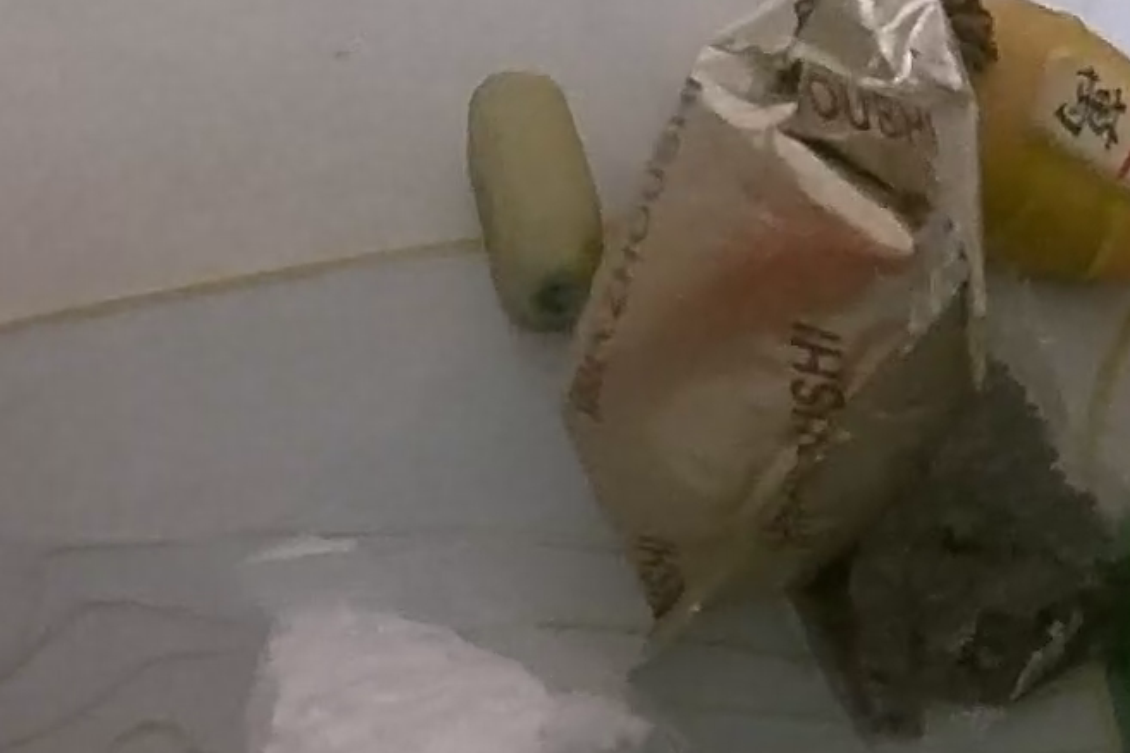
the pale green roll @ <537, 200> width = 2 centimeters.
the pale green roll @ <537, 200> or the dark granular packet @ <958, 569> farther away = The pale green roll.
